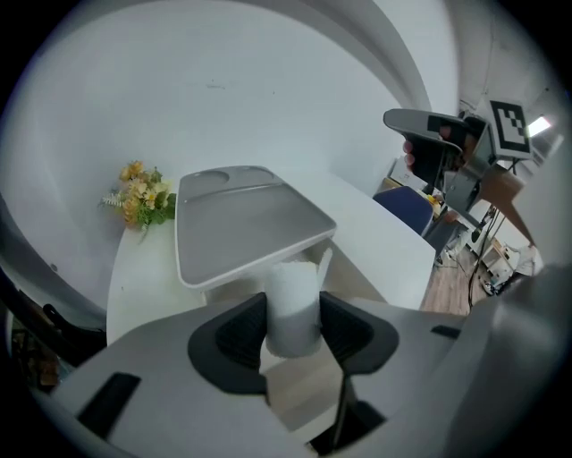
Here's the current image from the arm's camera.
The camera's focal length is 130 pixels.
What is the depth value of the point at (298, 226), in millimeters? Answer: 179 mm
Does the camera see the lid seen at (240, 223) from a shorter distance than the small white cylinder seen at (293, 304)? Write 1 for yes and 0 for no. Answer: 0
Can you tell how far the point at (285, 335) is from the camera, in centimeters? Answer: 7.8 cm
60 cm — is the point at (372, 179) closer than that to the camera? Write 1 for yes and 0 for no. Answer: 0
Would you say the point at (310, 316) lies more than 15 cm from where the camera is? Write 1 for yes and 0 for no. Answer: 0
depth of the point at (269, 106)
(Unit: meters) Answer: 0.338 m
